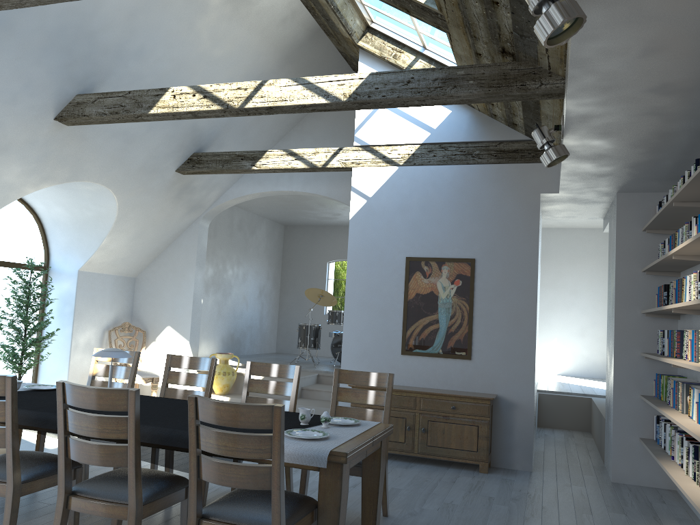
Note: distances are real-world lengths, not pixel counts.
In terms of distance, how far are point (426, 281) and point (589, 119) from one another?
9.35 ft

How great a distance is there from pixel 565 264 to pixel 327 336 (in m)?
5.26

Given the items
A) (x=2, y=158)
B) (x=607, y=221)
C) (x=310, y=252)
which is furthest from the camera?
(x=310, y=252)

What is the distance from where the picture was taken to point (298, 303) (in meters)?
13.8

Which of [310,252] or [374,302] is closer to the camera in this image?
[374,302]

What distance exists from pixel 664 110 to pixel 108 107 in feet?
14.9

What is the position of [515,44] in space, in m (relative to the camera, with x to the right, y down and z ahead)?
(1.17, -1.54, 4.26)

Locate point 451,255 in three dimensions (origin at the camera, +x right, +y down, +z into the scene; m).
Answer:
(1.07, -0.08, 6.40)

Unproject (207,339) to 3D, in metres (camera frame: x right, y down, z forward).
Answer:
(-2.61, 1.41, 11.08)

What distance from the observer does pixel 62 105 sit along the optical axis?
567cm

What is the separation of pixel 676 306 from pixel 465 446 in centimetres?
247

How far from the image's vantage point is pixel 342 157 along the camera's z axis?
22.7 ft

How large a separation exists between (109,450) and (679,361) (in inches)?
141

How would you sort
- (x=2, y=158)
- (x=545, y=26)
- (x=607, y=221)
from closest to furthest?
(x=545, y=26) → (x=2, y=158) → (x=607, y=221)

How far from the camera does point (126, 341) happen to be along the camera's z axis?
8.95m

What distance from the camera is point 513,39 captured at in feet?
13.8

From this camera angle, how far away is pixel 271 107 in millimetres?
5047

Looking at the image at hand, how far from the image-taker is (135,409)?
111 inches

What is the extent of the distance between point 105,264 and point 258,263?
15.9ft

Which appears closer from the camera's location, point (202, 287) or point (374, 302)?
point (374, 302)

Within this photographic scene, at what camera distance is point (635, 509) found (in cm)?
485

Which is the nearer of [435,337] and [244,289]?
[435,337]

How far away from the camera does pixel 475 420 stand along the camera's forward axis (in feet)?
19.1
